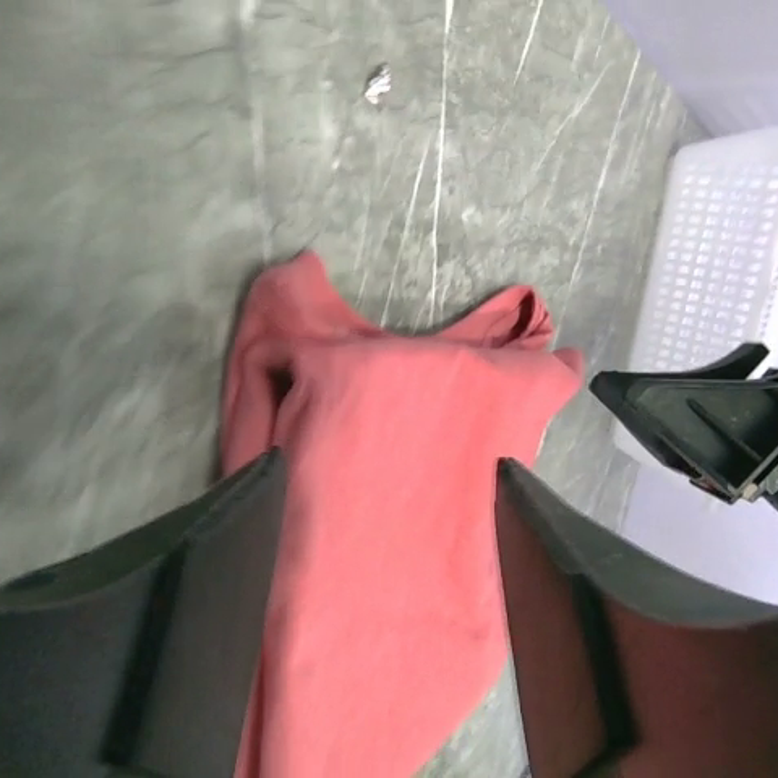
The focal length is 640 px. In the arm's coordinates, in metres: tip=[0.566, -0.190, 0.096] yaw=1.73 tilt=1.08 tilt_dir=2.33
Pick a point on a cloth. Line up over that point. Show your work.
Cloth: pixel (386, 619)
Spot straight below the gripper: (185, 402)
Offset right in the picture ≈ 0.058 m
Offset up in the picture ≈ -0.107 m
Picture right, in the arm's axes = (cos(yaw), sin(yaw)) = (cos(1.73), sin(1.73)) = (-0.159, 0.987)
Picture up, in the arm's axes = (-sin(yaw), cos(yaw)) = (-0.987, -0.159)
Move = offset right × picture right + offset up × picture up = 0.058 × (-0.159, 0.987) + (-0.107) × (-0.987, -0.159) = (0.096, 0.074) m
Goal = tip + move = (0.566, -0.190) + (0.096, 0.074) = (0.662, -0.116) m
Distance to move = √(0.096² + 0.074²) = 0.121 m
Lined up before the move (within 0.02 m)? 0.121 ≥ 0.02, so no
